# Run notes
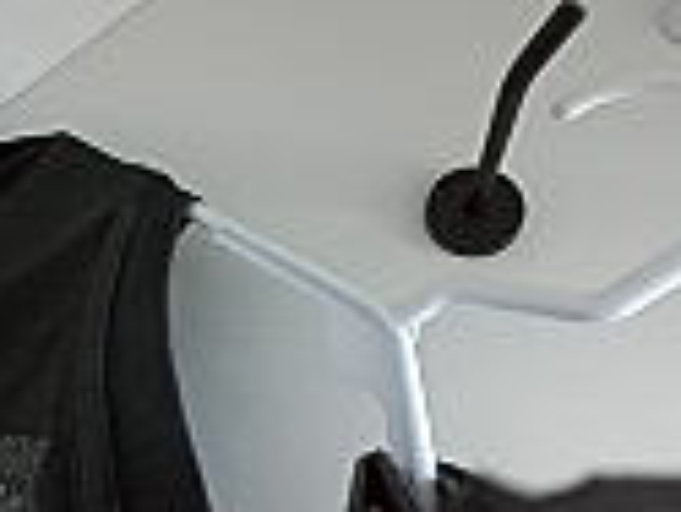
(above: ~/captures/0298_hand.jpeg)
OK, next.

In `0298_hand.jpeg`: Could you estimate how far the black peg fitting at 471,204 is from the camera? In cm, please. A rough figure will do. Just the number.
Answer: 19
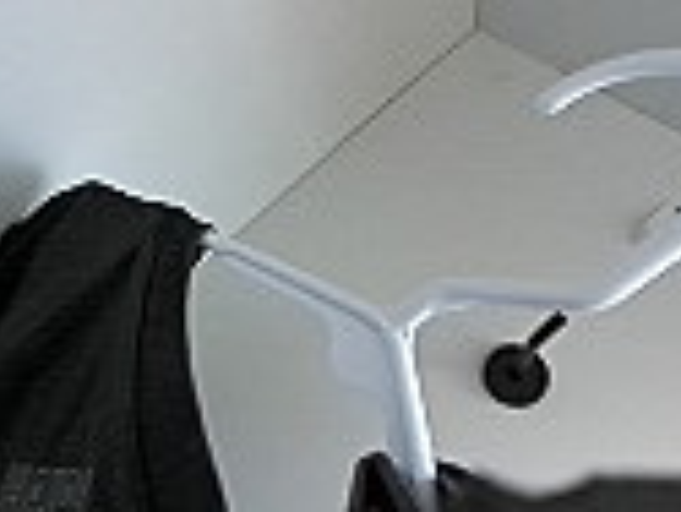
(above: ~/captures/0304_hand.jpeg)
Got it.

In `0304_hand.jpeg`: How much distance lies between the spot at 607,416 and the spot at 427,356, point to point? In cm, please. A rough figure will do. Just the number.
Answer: 11
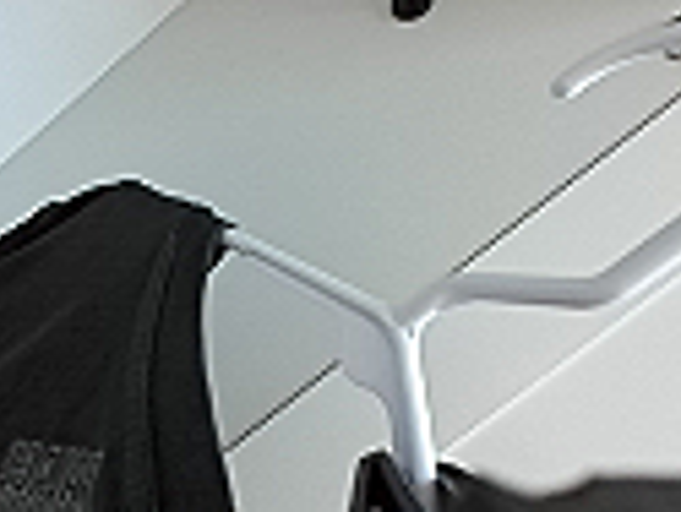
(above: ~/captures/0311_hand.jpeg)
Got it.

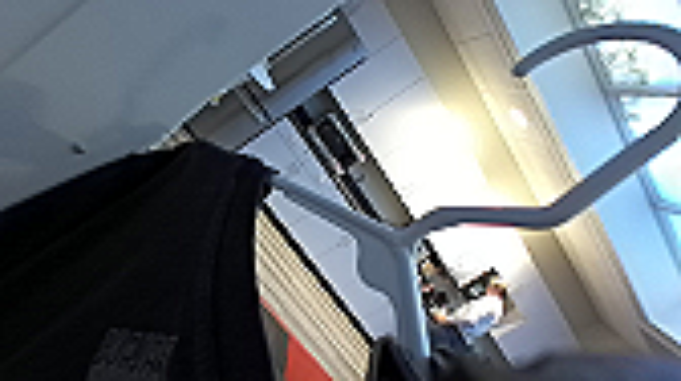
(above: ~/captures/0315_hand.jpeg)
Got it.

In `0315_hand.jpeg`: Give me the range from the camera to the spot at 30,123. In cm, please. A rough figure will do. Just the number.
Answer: 25
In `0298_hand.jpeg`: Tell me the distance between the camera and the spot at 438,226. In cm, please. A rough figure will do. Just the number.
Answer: 19
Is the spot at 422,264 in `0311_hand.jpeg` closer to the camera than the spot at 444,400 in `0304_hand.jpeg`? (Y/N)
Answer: N
